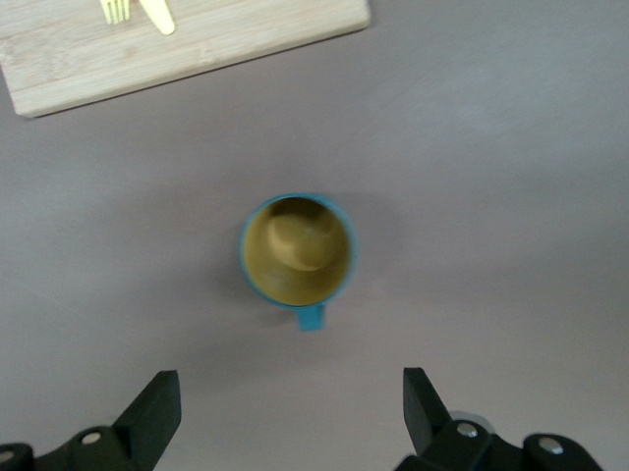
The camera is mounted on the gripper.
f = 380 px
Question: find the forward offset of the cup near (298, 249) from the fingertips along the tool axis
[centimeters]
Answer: 19.3 centimetres

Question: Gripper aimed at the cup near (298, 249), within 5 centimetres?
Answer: yes

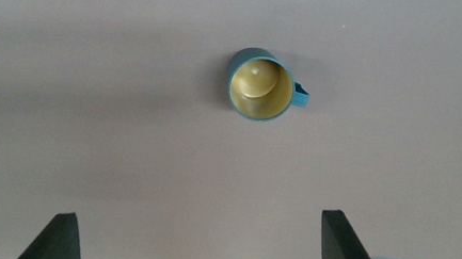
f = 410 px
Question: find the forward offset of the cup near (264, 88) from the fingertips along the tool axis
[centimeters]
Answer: 42.2 centimetres

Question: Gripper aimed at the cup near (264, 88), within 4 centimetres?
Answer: no

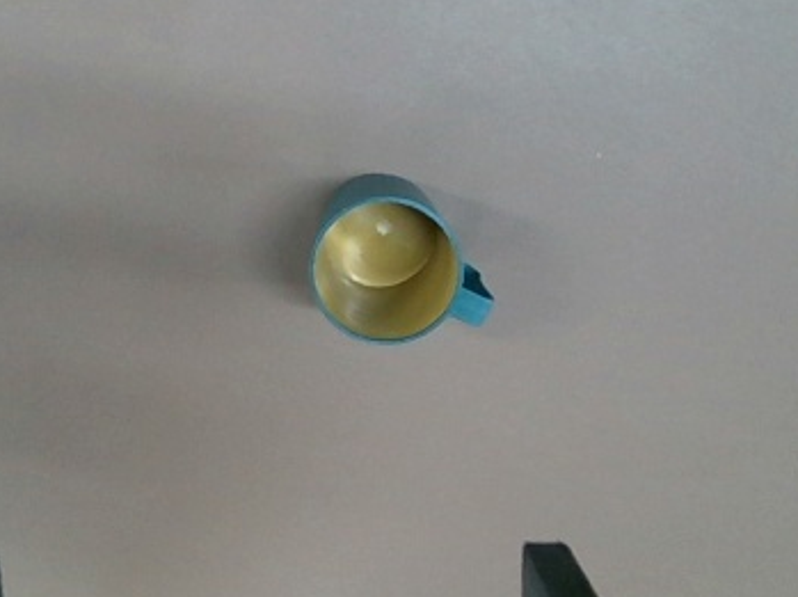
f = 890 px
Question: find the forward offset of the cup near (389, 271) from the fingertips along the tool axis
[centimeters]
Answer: 39.1 centimetres

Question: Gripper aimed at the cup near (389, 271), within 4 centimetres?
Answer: no

